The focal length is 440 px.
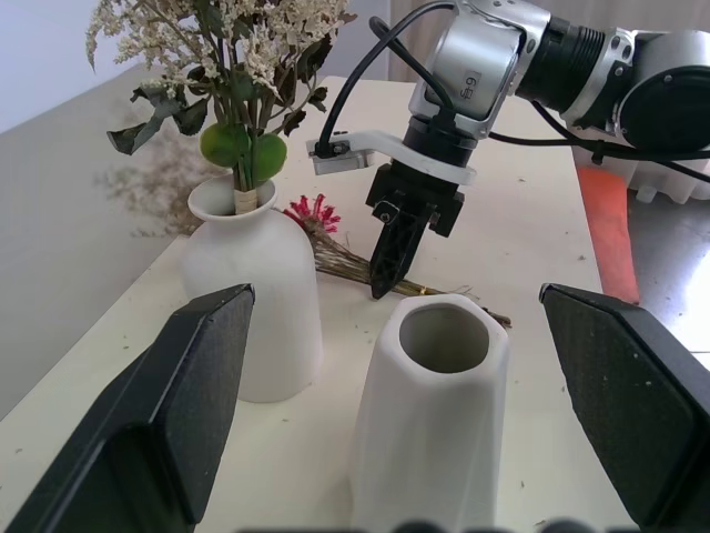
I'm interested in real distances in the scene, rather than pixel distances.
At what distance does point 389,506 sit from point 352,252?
0.245m

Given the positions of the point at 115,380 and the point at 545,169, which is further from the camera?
the point at 545,169

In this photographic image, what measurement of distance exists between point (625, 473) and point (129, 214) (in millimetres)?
486

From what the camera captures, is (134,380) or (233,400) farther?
(233,400)

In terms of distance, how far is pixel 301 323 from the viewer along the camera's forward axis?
26.0cm

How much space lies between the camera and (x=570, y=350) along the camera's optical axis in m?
0.089

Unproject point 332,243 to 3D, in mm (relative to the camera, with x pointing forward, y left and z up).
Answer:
(364, 18, 22)

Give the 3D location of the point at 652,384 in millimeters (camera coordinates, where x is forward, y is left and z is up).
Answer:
(64, -44, -17)

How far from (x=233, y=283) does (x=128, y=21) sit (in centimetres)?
12.5

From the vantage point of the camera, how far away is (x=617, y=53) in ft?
0.857

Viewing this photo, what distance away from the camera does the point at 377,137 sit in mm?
275

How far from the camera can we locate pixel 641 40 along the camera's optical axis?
265 millimetres

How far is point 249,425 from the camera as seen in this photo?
0.894 ft

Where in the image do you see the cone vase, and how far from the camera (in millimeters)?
(437, 412), 139 millimeters

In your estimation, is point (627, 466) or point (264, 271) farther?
point (264, 271)

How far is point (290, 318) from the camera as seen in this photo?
0.252 metres

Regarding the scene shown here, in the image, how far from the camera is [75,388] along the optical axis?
299 millimetres

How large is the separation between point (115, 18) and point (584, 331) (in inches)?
7.79
